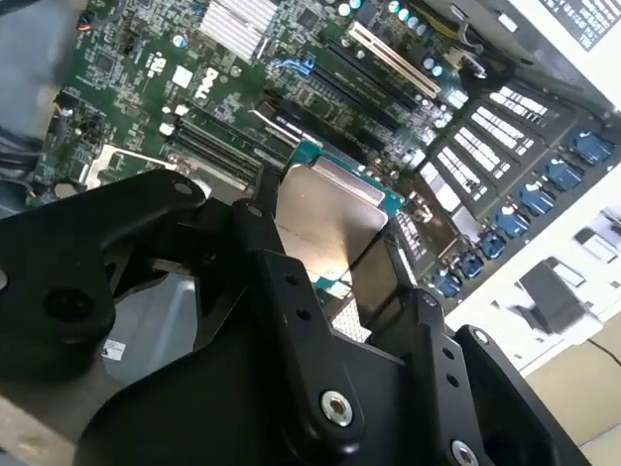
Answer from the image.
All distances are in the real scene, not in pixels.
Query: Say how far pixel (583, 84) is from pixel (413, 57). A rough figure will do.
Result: 14 cm.
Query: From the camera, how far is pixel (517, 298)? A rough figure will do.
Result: 49 cm.
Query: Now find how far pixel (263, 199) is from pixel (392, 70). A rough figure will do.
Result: 23 cm.
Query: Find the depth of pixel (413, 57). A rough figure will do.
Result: 31 cm.
